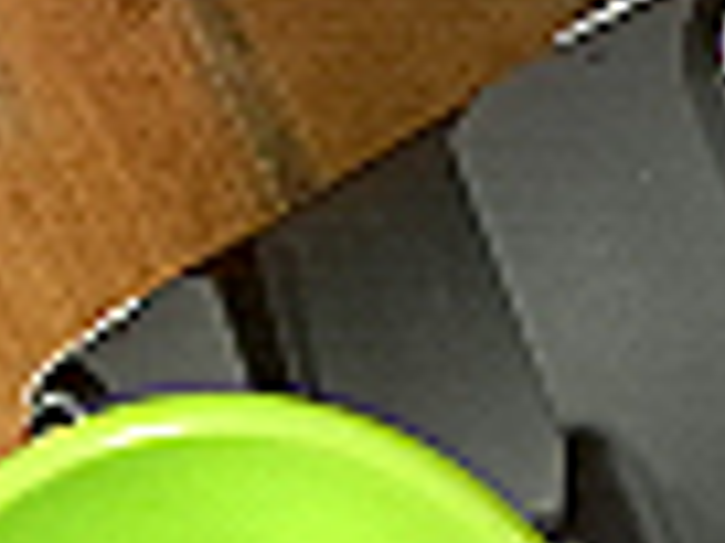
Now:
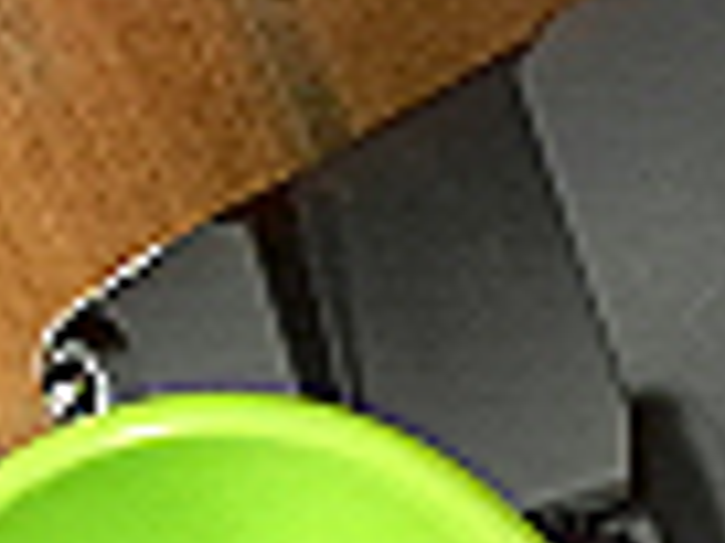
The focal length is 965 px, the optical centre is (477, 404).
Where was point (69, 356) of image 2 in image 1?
[55, 403]
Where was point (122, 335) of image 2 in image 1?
[102, 385]
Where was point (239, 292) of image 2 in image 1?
[209, 345]
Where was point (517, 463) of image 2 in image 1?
hidden
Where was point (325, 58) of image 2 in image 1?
[290, 112]
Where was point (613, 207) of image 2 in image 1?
[539, 262]
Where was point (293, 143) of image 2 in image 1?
[262, 195]
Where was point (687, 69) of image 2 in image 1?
[599, 138]
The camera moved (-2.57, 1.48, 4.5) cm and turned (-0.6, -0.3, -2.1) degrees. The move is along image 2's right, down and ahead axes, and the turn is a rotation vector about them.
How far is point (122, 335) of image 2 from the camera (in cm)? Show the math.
Same point in image 1: (102, 385)
Lens distortion: small
With the camera's turn undone = (102, 385) rotated by (0.6, 0.3, 2.1) degrees = (109, 361)
Disparity in y = 361 - 335 = 26 px
Pixels from centre = 361 - 404 = -43 px
Depth = (focal length * move down - pixels from centre * move ahead) / disparity = (965 * 1.48 - (-43) * 4.5) / 26 = (1428.2 - (-193.5)) / 26 = 1621.7 / 26 = 62.4 cm
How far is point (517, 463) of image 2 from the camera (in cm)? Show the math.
Same point in image 1: hidden, so can't triangulate
Depth by eye: about 51.6 cm
